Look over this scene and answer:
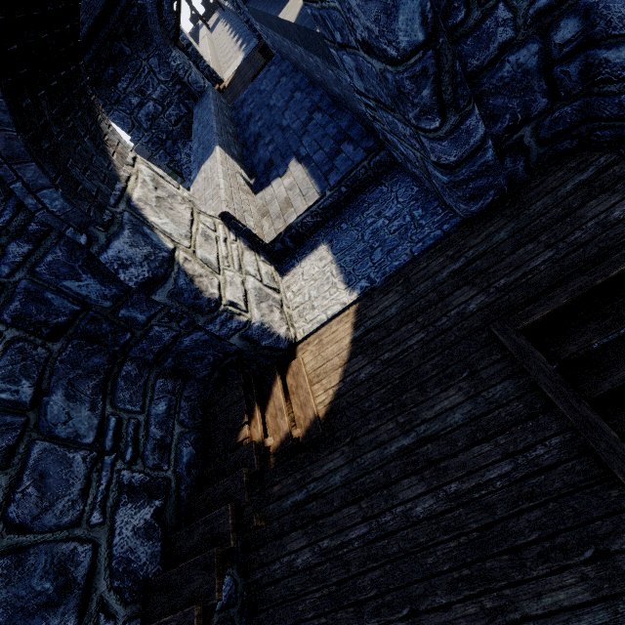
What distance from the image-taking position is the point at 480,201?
11.7ft

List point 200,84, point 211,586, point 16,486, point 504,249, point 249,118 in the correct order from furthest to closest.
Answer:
point 200,84
point 249,118
point 504,249
point 16,486
point 211,586

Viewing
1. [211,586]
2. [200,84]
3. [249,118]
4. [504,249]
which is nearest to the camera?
[211,586]

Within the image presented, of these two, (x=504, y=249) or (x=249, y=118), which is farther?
(x=249, y=118)

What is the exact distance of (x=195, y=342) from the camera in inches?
173

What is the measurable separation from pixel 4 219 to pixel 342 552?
4431 millimetres

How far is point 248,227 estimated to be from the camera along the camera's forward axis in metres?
5.59

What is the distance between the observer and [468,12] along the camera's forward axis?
2510 millimetres

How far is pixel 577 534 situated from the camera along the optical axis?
225cm

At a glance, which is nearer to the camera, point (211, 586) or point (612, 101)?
point (211, 586)

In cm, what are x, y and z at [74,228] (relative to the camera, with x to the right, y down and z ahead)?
(-217, -77, 285)

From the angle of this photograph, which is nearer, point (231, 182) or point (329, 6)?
point (329, 6)

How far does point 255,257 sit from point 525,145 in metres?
4.04

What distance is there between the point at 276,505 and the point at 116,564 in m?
1.69

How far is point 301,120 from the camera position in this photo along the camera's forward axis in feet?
24.9

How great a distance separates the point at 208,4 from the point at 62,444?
71.0m

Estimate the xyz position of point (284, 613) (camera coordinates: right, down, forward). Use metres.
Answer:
(-0.29, 3.13, 3.25)

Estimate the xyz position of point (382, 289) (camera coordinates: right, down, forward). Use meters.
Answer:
(0.97, -0.32, 4.33)

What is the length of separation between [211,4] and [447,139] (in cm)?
6903

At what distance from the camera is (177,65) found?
11.1 m

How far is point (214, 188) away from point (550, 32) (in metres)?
5.13

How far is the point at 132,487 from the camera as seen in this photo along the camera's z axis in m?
3.31

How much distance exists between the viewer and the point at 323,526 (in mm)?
3391
